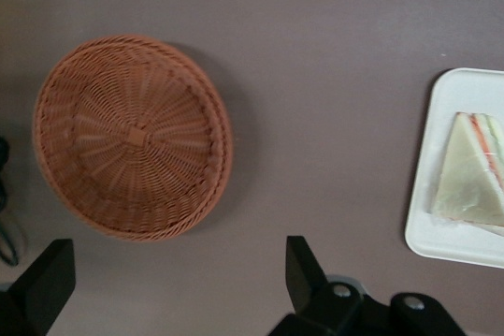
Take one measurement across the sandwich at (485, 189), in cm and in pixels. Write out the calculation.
Physical size ≈ 13.9 cm
Opposite edges: (477, 226), (500, 128)
Size in pixels = √((500 - 477)² + (226 - 128)²) = 101 px
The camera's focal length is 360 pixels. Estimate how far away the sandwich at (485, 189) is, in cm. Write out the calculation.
Distance = focal length × physical size / size in pixels = 360 × 13.9 / 101 = 49.5 cm
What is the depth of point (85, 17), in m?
0.535
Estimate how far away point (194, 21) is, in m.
0.510
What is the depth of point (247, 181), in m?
0.541
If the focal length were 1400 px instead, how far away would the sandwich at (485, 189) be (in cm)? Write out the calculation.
Distance = focal length × physical size / size in pixels = 1400 × 13.9 / 101 = 192.7 cm
